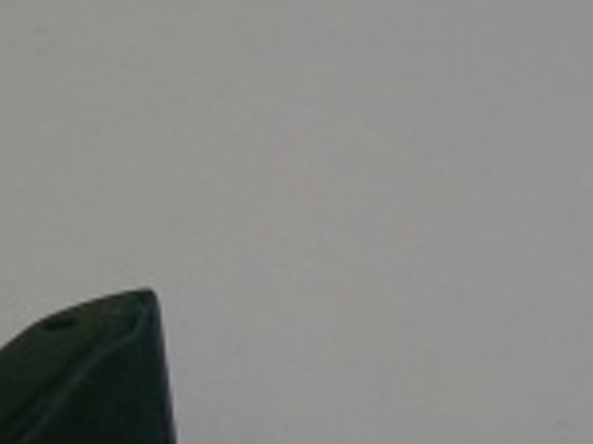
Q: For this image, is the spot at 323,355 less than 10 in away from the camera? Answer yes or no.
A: Yes
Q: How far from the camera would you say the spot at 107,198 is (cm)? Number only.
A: 22.1
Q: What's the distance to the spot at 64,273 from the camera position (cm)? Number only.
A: 20.0
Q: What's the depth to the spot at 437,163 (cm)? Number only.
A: 25.4
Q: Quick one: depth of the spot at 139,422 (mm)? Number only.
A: 85
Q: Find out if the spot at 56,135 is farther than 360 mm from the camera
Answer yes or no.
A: No
